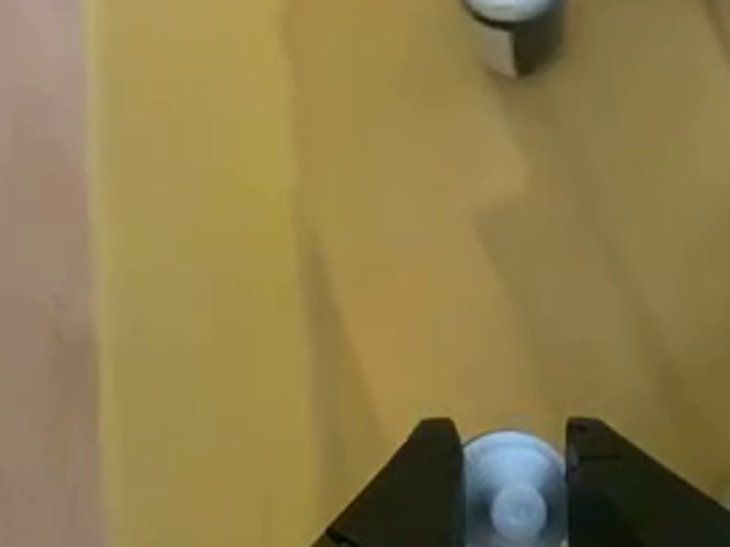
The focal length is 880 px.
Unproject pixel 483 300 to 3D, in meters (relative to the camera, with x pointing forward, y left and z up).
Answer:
(0.168, -0.023, -0.005)

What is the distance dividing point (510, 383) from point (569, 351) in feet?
0.042

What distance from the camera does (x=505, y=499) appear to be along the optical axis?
4.00 inches

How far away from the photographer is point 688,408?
6.12 inches

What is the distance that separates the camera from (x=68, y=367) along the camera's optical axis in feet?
0.610

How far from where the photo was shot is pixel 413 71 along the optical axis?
0.179m

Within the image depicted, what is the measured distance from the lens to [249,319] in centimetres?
16.6

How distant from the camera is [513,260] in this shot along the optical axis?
16.8 centimetres

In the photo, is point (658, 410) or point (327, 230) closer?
point (658, 410)

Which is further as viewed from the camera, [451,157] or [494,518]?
[451,157]

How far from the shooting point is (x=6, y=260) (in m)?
0.193

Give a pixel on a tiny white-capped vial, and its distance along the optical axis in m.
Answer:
(510, 499), 0.102 m

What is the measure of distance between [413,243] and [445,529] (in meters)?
0.102

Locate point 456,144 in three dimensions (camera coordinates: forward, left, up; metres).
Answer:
(0.174, -0.019, 0.025)

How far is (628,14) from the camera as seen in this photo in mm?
171

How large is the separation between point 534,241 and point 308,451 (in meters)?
0.059

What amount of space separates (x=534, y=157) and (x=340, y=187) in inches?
1.54

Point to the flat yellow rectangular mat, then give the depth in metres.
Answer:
(265, 243), 0.176 metres

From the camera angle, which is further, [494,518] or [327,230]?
[327,230]
